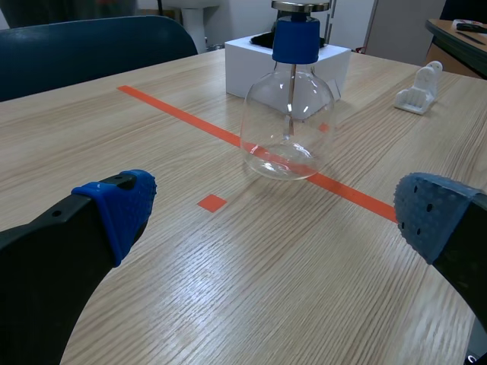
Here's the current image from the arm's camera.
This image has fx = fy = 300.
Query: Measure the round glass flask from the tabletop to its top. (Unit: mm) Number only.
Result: 139
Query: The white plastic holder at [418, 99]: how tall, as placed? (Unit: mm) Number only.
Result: 65
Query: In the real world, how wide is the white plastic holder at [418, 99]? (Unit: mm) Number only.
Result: 42
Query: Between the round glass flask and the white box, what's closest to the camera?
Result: round glass flask
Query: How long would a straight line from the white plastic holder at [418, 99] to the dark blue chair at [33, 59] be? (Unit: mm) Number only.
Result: 611
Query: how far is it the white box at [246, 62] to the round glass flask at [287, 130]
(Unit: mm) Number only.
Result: 225
